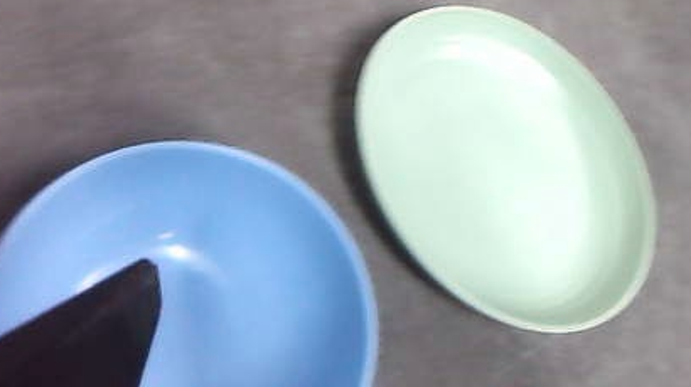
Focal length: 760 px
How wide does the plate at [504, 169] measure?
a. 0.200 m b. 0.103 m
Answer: a
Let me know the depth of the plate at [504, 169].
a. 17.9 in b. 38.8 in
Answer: a
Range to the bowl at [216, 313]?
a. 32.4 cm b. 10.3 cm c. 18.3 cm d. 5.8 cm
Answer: a
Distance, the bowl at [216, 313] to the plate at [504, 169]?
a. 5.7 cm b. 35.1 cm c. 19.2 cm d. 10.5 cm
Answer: c
